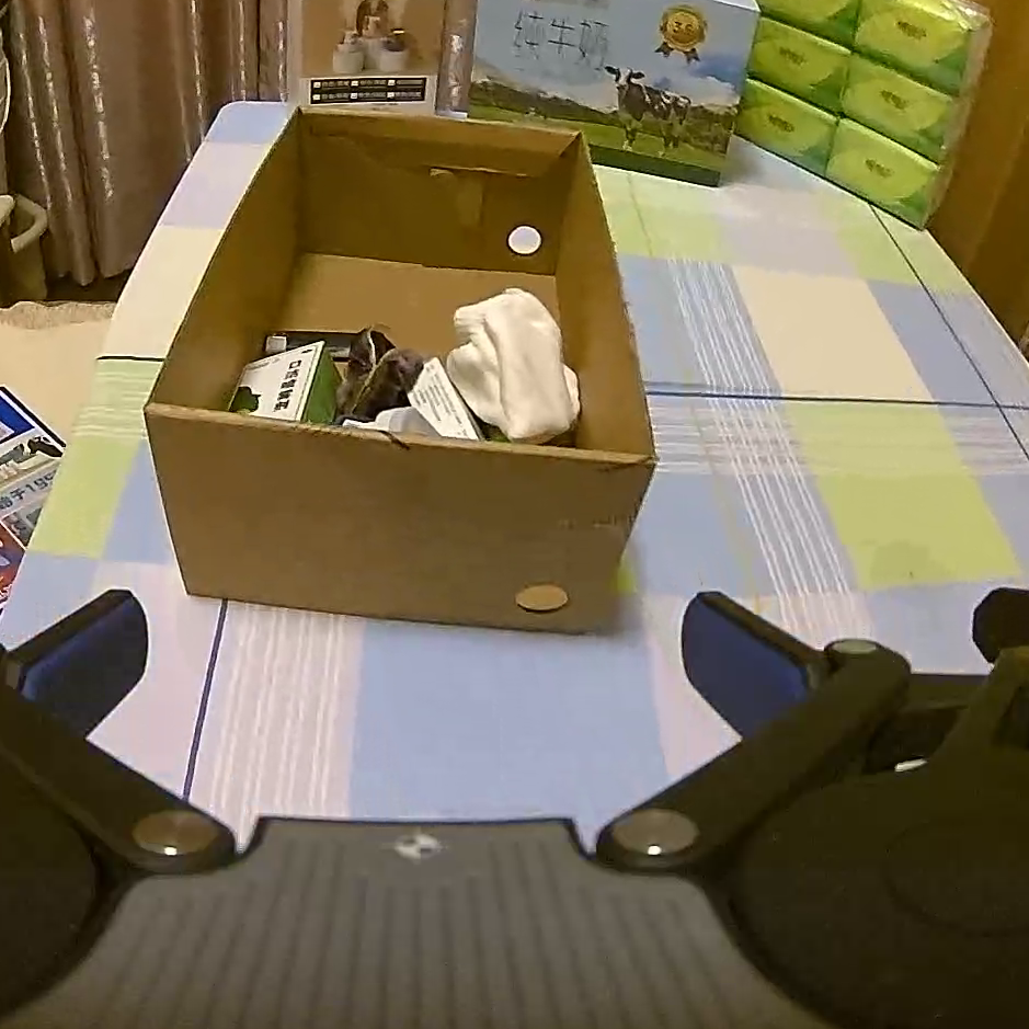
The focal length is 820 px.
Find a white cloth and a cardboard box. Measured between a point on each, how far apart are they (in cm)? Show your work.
White cloth: pixel (507, 368), depth ≈ 45.5 cm
Cardboard box: pixel (368, 219), depth ≈ 62.9 cm
Difference across the image ≈ 15.2 cm
Depth difference = 62.9 - 45.5 = 17.4 cm
Distance = √(difference across the image² + depth difference²) = √(15.2² + 17.4²) = 23.1 cm
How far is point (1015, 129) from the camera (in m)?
0.86
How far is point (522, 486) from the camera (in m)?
0.33
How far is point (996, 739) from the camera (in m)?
0.06
